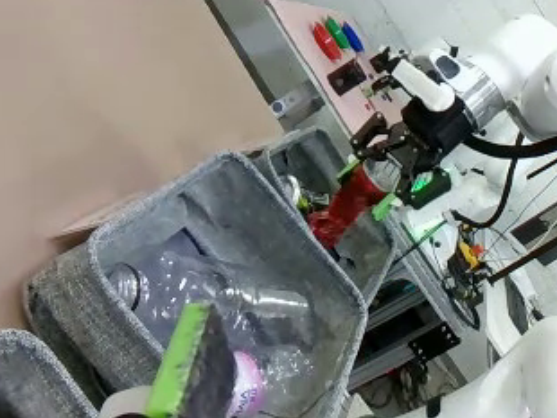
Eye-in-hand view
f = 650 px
Q: From the camera's point of view, which is nearer: the spot at pixel (166, 284) or the spot at pixel (248, 124)?
A: The spot at pixel (166, 284)
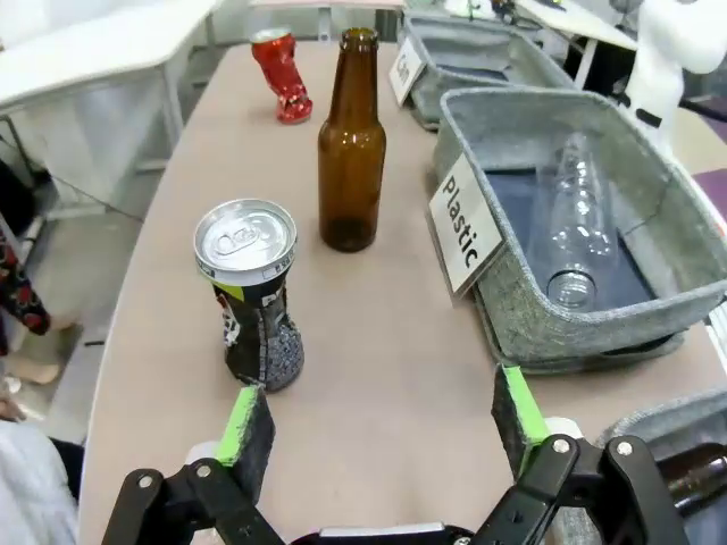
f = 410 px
Q: From the camera's point of view, which is nearer: the spot at pixel (602, 59) or the spot at pixel (401, 260)?
A: The spot at pixel (401, 260)
